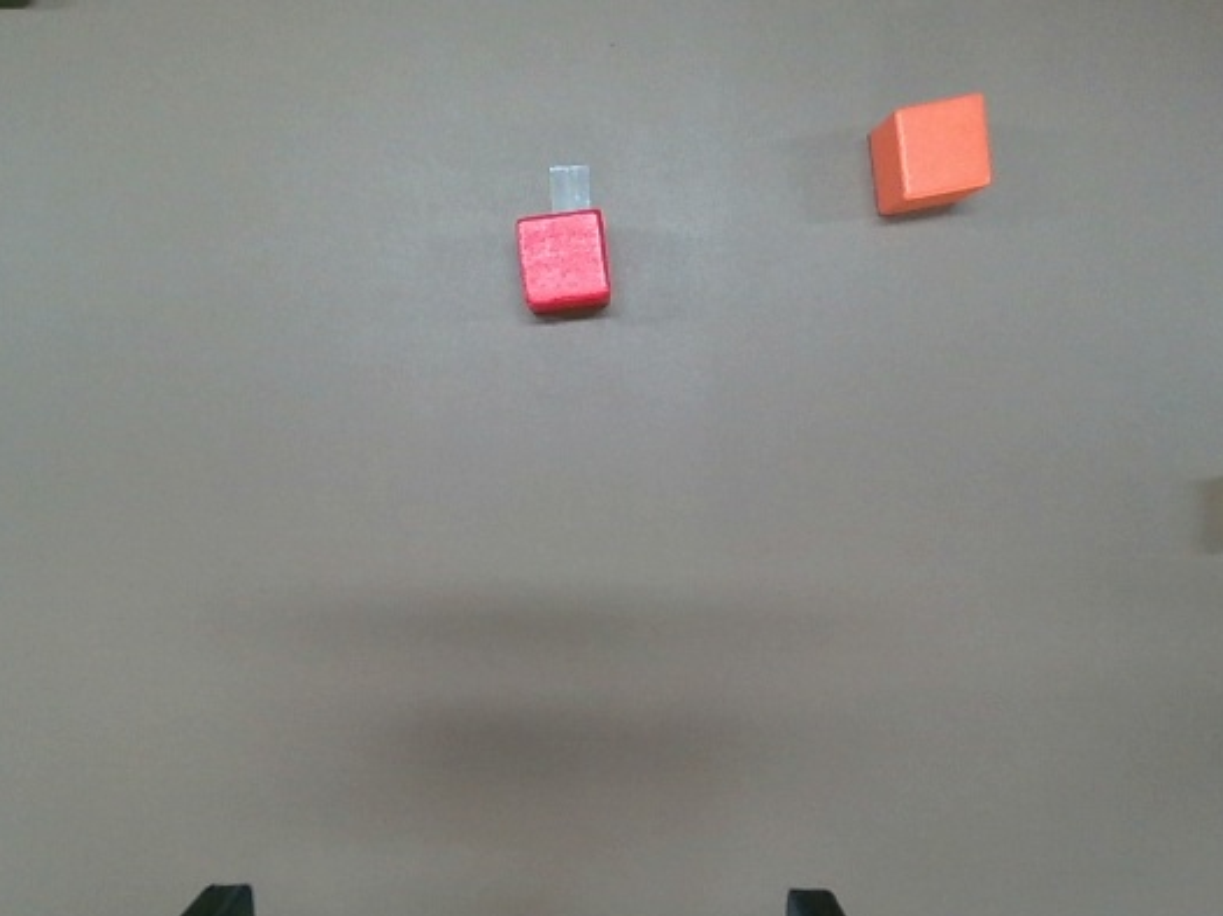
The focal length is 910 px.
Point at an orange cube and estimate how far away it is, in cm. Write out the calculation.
Location: (932, 161)
Edge pixels: (922, 105), (940, 205)
Size in pixels = √((940 − 922)² + (205 − 105)²) = 102 px
Actual size ≈ 5.5 cm
Distance from the camera = focal length × actual size ÷ size in pixels = 910 × 5.5 ÷ 102 = 49.1 cm
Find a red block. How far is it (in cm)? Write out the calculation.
Location: (560, 245)
Edge pixels: (558, 212), (569, 312)
Size in pixels = √((569 − 558)² + (312 − 212)²) = 101 px
Actual size ≈ 5.6 cm
Distance from the camera = focal length × actual size ÷ size in pixels = 910 × 5.6 ÷ 101 = 50.5 cm
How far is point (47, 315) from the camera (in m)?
0.58
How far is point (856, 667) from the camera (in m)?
0.62
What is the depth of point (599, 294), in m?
0.54
